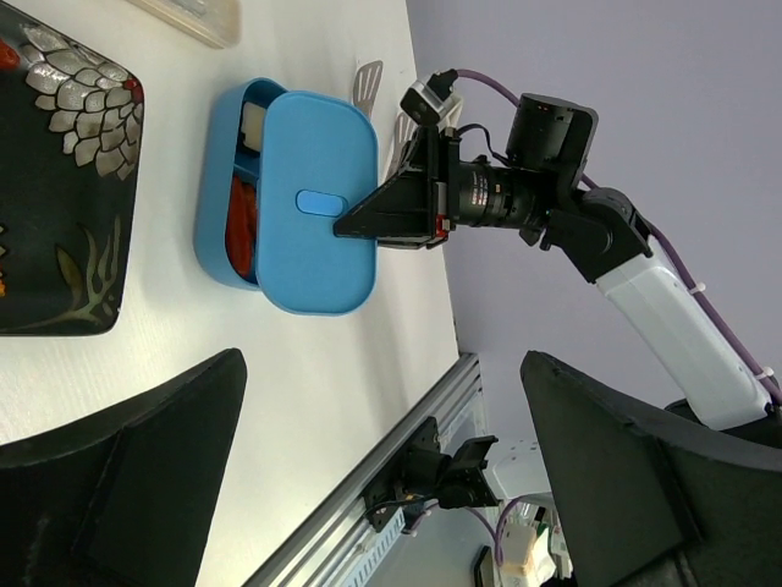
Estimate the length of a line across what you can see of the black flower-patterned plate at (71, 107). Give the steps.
Physical span ≈ 19.0 cm
Opposite edges: (72, 40), (72, 334)
Apparent span = 334 − 40 = 294 px
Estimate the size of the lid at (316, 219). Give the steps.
Physical span ≈ 18.4 cm
Opposite edges: (315, 313), (318, 94)
Apparent span = √((318 − 315)² + (313 − 94)²) = 219 px
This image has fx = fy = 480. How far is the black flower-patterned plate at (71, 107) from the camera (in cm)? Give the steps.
Distance = focal length × physical span ÷ apparent span = 480 × 19.0 ÷ 294 = 31.0 cm
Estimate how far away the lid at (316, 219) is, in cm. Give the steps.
Distance = focal length × physical span ÷ apparent span = 480 × 18.4 ÷ 219 = 40.3 cm
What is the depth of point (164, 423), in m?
0.09
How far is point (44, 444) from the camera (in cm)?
7.4
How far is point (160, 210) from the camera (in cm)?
38.2
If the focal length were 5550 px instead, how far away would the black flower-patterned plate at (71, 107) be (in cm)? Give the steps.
Distance = focal length × physical span ÷ apparent span = 5550 × 19.0 ÷ 294 = 358.7 cm
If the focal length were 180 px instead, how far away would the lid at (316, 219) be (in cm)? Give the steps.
Distance = focal length × physical span ÷ apparent span = 180 × 18.4 ÷ 219 = 15.1 cm
